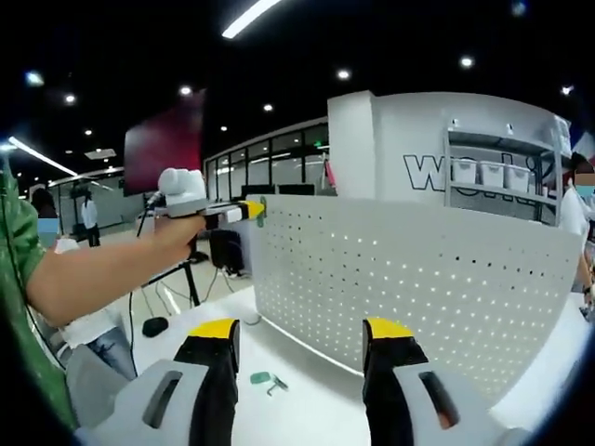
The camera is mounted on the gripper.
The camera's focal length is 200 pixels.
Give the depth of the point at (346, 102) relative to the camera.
Around 236 centimetres.
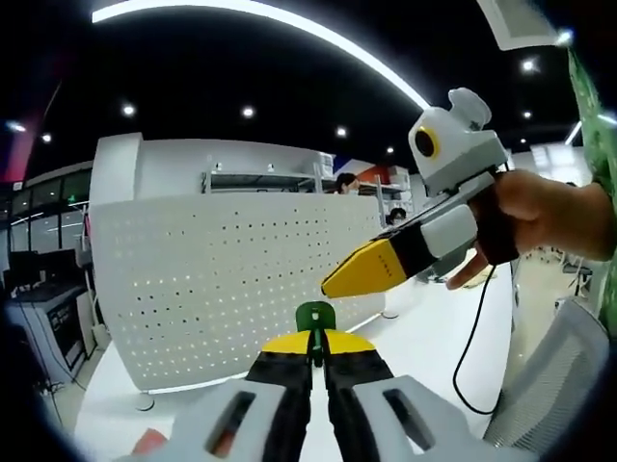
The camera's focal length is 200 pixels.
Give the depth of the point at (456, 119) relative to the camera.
Around 11 centimetres.
